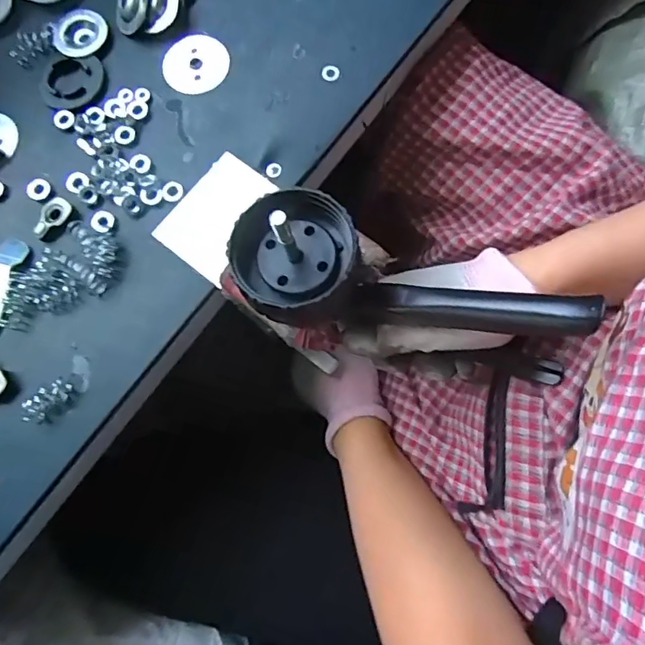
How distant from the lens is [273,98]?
13.10 inches

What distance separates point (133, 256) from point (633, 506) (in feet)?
0.95

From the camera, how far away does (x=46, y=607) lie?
400mm

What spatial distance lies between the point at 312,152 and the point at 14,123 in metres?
0.21

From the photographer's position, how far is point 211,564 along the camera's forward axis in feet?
1.48

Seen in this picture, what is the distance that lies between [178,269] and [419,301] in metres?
0.15

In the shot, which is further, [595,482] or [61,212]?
[61,212]

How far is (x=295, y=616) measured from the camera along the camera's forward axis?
43.9 cm

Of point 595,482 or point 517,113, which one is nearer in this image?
point 595,482

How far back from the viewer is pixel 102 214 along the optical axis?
1.046 ft

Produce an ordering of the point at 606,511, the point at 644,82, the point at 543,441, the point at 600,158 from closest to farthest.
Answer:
the point at 606,511 → the point at 543,441 → the point at 600,158 → the point at 644,82

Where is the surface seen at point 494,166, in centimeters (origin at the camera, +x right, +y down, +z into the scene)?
(13.7, -12.5, 39.1)

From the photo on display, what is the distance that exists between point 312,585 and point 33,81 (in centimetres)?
46.5

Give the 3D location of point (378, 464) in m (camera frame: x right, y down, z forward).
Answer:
(0.041, 0.102, 0.376)

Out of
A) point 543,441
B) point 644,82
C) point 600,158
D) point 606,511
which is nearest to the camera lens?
point 606,511

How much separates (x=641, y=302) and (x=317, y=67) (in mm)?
250

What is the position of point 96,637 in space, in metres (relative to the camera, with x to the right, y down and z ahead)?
(-0.170, 0.235, 0.397)

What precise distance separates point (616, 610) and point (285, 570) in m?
0.34

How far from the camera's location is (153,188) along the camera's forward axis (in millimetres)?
321

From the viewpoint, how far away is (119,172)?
32.2 centimetres

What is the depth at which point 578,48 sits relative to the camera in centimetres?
49.1

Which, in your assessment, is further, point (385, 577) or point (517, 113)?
point (517, 113)

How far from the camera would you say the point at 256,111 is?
0.33 metres
